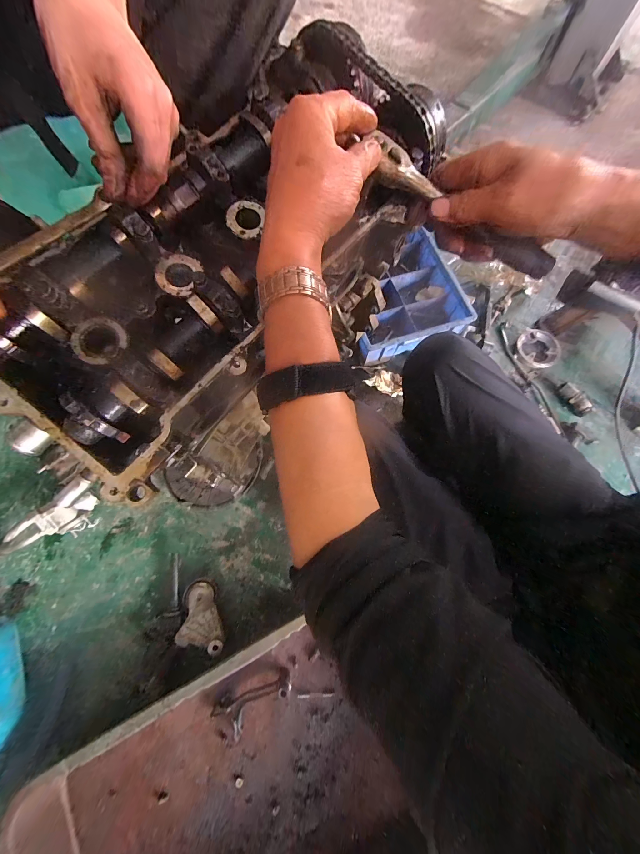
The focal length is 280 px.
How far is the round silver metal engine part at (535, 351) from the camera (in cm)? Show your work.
Endpoints: (514, 349), (561, 349)
Physical size ≈ 13.7 cm
Size in the image = 561 − 514 = 47 px
Distance = focal length × physical size ÷ size in the image = 280 × 13.7 ÷ 47 = 81.6 cm
